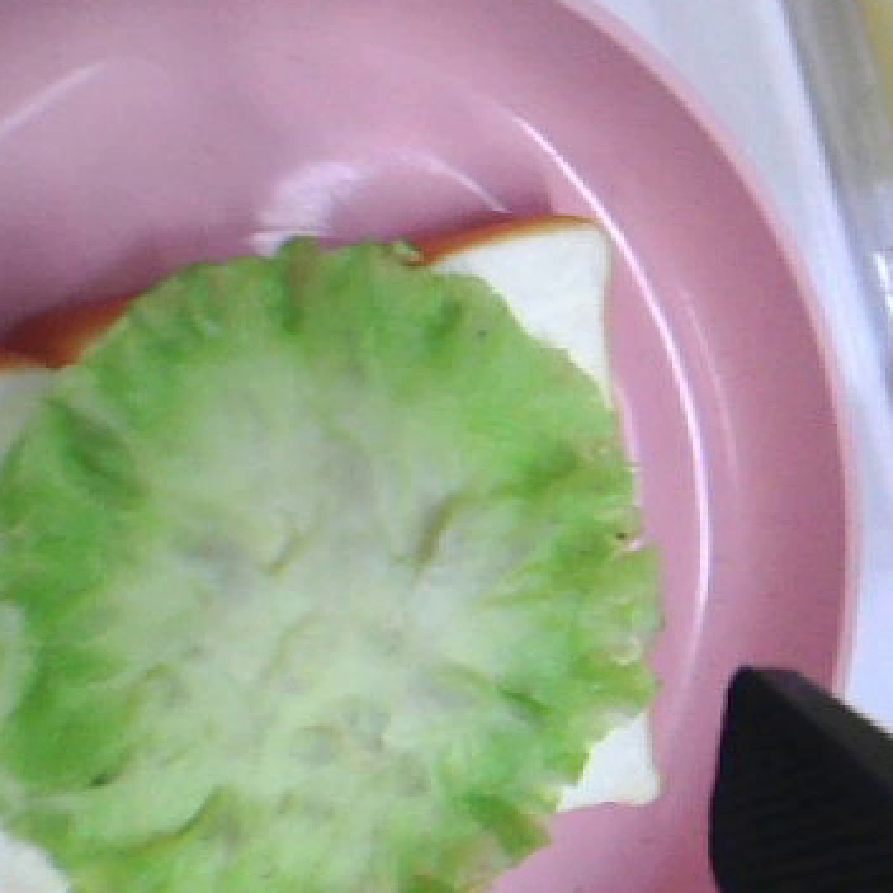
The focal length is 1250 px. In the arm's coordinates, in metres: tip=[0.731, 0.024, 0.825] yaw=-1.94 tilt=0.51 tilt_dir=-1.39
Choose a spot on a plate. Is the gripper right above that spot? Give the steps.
Plate: pixel (161, 90)
Going straight down, the gripper lands at: (111, 617)
Error right in the image ≈ 0.014 m
Error up in the image ≈ 0.076 m
Image right, in the arm's axes = (cos(yaw), sin(yaw)) = (cos(-1.94), sin(-1.94)) = (-0.361, -0.933)
Image up, in the arm's axes = (-sin(yaw), cos(yaw)) = (0.933, -0.361)
Move = error right × image right + error up × image up = 0.014 × (-0.361, -0.933) + 0.076 × (0.933, -0.361) = (0.066, -0.040) m
New position = tip + move = (0.731, 0.024) + (0.066, -0.040) = (0.797, -0.016) m
Length of the move = √(0.066² + (-0.040)²) = 0.077 m
Lined up (within 0.02 m)? 0.077 ≥ 0.02, so no
